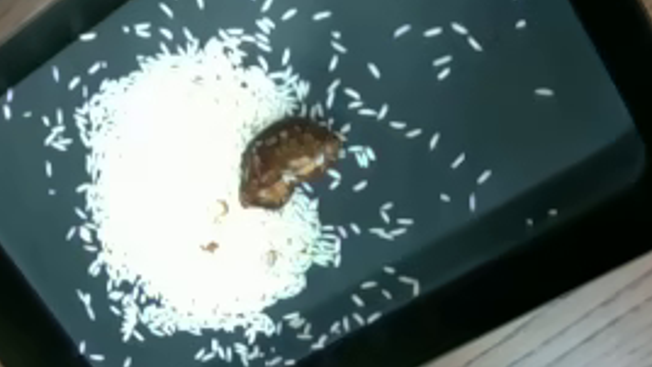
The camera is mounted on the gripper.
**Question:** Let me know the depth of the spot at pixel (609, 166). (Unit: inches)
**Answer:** 12.7

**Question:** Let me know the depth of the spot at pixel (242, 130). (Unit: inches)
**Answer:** 12.5

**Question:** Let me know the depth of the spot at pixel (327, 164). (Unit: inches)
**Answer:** 12.2

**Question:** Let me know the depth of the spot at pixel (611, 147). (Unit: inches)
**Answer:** 12.6

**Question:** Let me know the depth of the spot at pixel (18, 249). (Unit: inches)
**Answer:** 13.2

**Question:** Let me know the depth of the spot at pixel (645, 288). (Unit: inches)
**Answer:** 13.2

